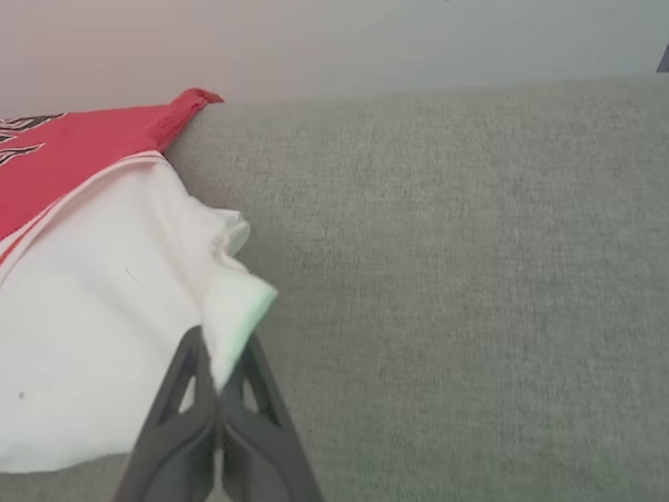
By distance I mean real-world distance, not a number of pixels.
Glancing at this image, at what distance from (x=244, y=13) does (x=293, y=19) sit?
0.039 metres

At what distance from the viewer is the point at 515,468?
7.20 inches

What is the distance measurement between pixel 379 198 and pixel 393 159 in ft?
0.081

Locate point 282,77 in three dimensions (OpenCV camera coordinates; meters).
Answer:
(-0.045, -0.150, 0.474)

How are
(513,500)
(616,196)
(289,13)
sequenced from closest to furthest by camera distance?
(513,500) → (616,196) → (289,13)

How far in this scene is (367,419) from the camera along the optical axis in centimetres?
19.1

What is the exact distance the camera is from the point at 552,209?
0.774ft

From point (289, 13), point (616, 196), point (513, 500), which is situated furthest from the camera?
point (289, 13)

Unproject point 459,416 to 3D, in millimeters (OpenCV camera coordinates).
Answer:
(39, 54, 191)

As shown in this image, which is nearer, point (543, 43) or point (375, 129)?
point (375, 129)

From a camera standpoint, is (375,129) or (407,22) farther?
(407,22)

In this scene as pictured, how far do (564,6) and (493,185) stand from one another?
26.2 cm

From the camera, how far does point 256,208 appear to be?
245mm

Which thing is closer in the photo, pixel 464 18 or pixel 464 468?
pixel 464 468

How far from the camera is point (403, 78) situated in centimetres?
48.3

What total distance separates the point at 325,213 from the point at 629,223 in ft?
0.371

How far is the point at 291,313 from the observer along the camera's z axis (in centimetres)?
21.3

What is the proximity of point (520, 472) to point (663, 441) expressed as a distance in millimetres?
44

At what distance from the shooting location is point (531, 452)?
0.608 ft

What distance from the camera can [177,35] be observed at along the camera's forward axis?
43.3 cm

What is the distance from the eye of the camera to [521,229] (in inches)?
9.10

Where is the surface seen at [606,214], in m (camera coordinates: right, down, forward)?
(0.101, -0.014, 0.234)

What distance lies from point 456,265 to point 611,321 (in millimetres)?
52
